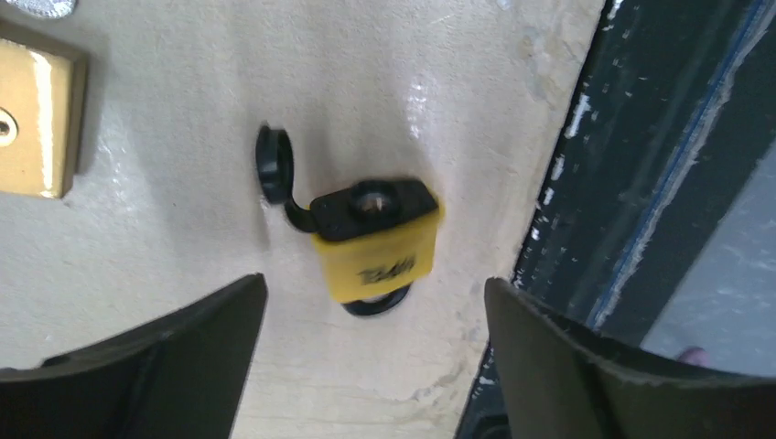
Input: Suppose the image were accidentally flipped horizontally. Would the smaller yellow padlock near <370, 221> then show up to the right or left of the brass padlock near <41, 64>?
[a] right
[b] left
Output: b
Input: Suppose the brass padlock near <41, 64> gets bumped rightward in the photo. Does that move it toward the centre?
[a] no
[b] yes
Output: b
Input: Turn the image upside down: which of the brass padlock near <41, 64> or the smaller yellow padlock near <370, 221> would now appear lower?
[a] the brass padlock
[b] the smaller yellow padlock
Output: a
